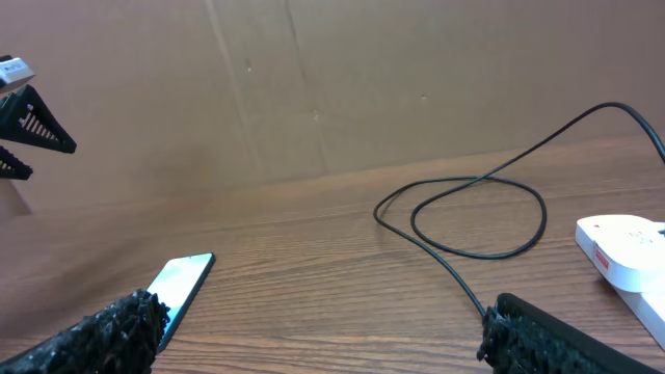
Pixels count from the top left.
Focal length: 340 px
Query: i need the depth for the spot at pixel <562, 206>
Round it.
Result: 0.40 m
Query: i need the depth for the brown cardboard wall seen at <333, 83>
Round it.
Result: 0.58 m
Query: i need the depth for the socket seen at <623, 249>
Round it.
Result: 0.25 m
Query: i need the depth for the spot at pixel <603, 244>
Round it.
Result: 0.27 m
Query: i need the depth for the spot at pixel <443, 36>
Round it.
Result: 0.51 m
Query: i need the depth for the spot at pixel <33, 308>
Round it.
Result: 0.47 m
